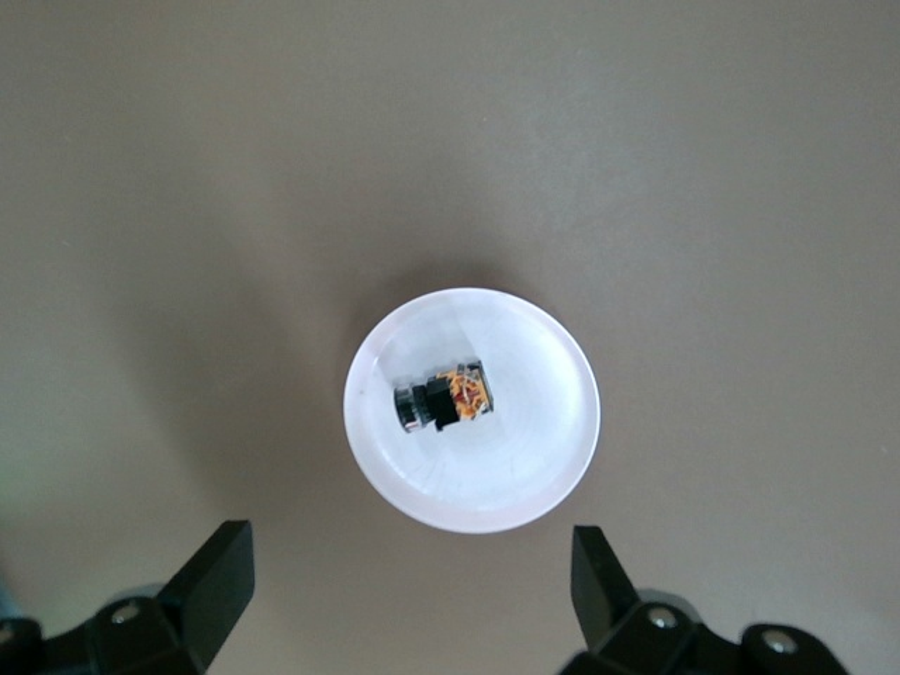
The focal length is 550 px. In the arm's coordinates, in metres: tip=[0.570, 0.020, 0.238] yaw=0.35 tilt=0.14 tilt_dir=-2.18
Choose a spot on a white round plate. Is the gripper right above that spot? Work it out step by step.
White round plate: at (485, 474)
Going straight down, the gripper lands at: (472, 357)
Error right in the picture ≈ 0.009 m
Error up in the picture ≈ -0.091 m
Picture right, in the arm's axes = (cos(yaw), sin(yaw)) = (cos(0.35), sin(0.35)) = (0.939, 0.343)
Picture up, in the arm's axes = (-sin(yaw), cos(yaw)) = (-0.343, 0.939)
Move = error right × picture right + error up × picture up = 0.009 × (0.939, 0.343) + (-0.091) × (-0.343, 0.939) = (0.040, -0.082) m
New position = tip + move = (0.570, 0.020) + (0.040, -0.082) = (0.610, -0.062) m
Distance to move = √(0.040² + (-0.082)²) = 0.091 m
Lined up (within 0.02 m)? 0.091 ≥ 0.02, so no
